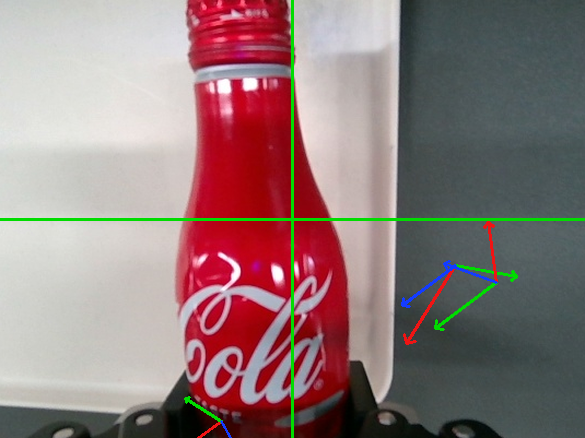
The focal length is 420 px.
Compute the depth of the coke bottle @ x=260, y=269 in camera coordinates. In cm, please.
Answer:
9.7
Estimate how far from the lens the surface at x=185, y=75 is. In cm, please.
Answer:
18.5
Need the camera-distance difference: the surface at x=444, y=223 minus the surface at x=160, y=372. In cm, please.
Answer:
-3.5
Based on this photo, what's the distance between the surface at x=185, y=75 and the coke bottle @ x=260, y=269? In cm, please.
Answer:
12.1
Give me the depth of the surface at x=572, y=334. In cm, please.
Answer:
18.6
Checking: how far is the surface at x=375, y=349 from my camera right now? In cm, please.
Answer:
20.2
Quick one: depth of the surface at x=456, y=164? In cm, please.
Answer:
17.8
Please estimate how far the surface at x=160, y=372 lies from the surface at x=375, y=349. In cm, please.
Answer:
11.3
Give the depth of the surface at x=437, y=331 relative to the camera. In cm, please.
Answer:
19.5
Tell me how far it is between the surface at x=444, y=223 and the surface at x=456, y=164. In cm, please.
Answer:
2.6
